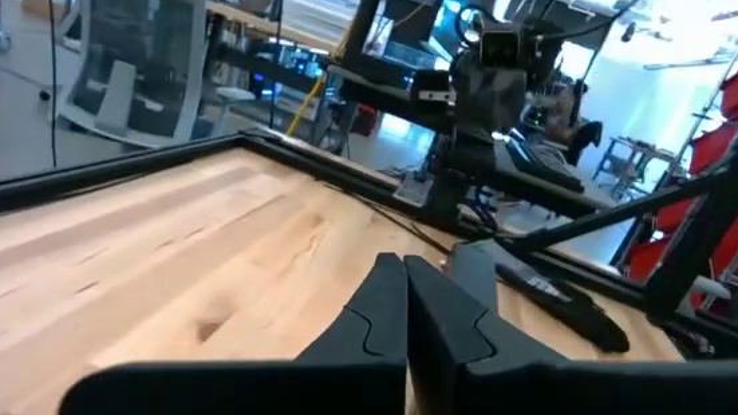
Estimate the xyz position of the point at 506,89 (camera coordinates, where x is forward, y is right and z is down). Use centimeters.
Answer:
(47.4, 15.1, -13.0)

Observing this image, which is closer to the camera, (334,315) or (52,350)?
(52,350)

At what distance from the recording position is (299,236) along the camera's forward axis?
511 mm

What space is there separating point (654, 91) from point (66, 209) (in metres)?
3.915

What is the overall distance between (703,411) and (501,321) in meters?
0.035

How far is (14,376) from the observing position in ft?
0.789

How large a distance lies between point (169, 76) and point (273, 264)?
5.043ft

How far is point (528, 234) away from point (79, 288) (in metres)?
0.608

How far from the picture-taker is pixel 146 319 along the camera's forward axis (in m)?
0.312

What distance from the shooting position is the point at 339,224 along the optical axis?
585 mm

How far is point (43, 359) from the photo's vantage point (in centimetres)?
25.6

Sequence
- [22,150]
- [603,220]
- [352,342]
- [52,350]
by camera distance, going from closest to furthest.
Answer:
[352,342], [52,350], [603,220], [22,150]

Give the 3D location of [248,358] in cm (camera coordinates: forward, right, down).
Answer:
(31.3, -8.7, 10.9)

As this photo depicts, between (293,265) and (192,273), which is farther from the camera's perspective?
(293,265)

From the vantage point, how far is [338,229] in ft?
1.869

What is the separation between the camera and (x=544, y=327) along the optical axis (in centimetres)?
51.3

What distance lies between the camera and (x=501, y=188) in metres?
0.728

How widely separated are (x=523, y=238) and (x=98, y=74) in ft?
5.576

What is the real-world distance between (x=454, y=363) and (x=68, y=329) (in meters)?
0.307

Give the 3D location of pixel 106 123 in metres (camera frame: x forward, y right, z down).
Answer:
(1.680, -1.032, -0.329)

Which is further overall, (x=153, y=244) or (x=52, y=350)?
(x=153, y=244)

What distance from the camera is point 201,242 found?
1.404 ft

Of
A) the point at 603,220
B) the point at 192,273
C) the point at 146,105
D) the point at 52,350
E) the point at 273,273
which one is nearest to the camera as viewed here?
the point at 52,350
